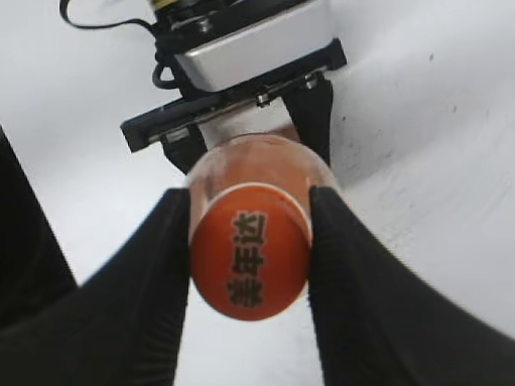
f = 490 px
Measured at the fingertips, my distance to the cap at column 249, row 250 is 1.2 centimetres.
